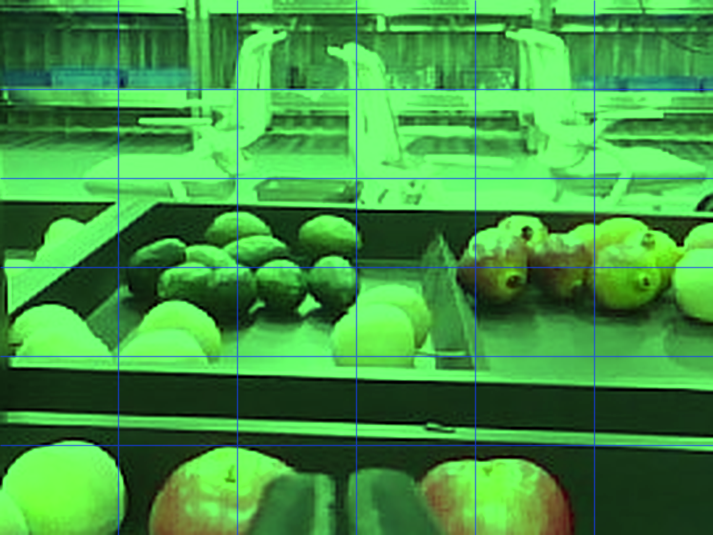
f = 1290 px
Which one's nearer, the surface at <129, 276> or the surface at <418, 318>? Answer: the surface at <418, 318>
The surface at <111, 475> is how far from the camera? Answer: roughly 84.6 centimeters
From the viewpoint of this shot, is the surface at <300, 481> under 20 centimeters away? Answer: yes
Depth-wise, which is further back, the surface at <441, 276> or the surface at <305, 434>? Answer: the surface at <441, 276>
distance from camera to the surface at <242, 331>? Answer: roughly 133.7 centimeters
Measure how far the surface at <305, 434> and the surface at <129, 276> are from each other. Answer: roughly 61.7 centimeters
